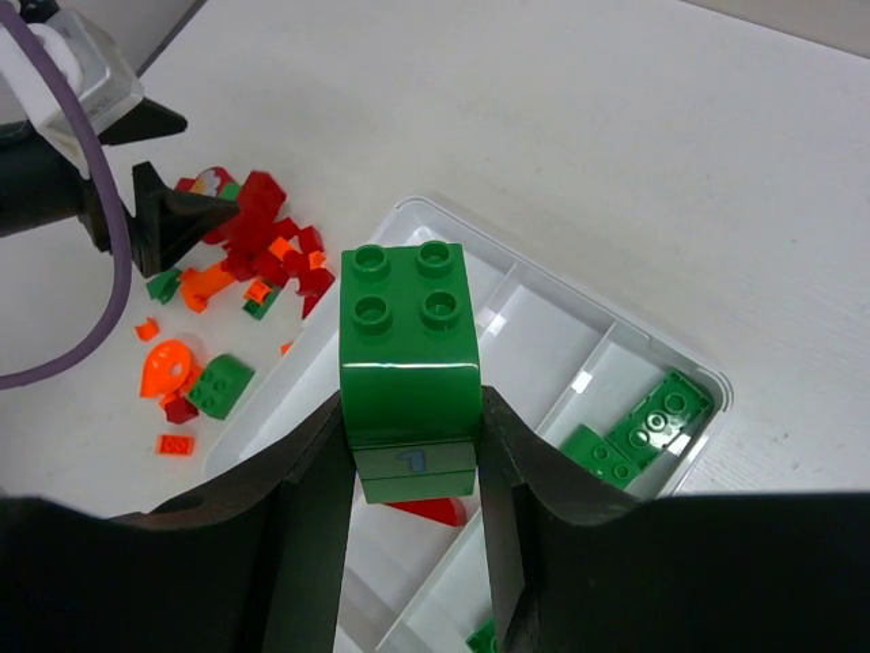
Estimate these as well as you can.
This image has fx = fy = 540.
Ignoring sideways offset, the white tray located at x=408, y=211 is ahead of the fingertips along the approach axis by 26 cm.
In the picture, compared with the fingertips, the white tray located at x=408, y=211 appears higher.
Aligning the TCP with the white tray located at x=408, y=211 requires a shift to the left.
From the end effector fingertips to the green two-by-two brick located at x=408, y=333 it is 3 cm.
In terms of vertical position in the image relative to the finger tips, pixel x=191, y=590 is further down.
